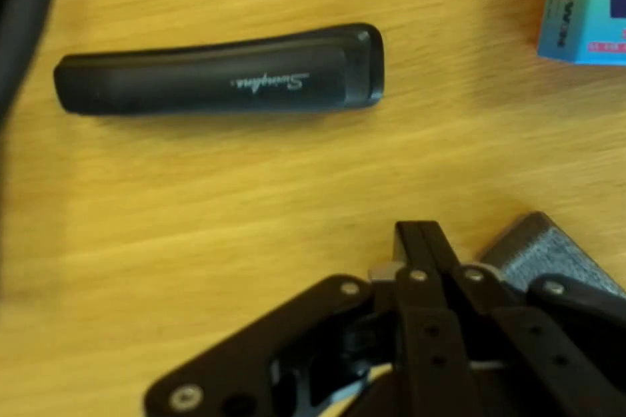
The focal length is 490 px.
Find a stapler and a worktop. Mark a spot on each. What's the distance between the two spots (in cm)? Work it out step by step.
Stapler: at (203, 78), depth ≈ 22.9 cm
Worktop: at (196, 225), depth ≈ 30.7 cm
Difference in the image plane ≈ 7.6 cm
Depth difference = 30.7 - 22.9 = 7.8 cm
Straight-line distance = sqrt(difference in the image plane^2 + depth difference^2) = sqrt(7.6^2 + 7.8^2) = 10.9 cm
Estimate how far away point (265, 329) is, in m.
0.104
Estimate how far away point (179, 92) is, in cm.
23.2
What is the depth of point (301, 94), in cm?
22.6
